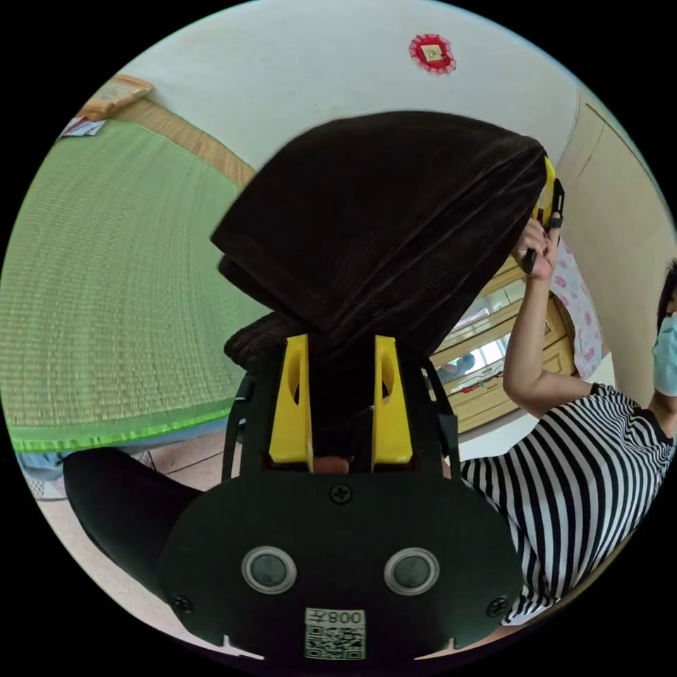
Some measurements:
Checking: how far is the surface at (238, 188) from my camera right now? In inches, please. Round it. 24in
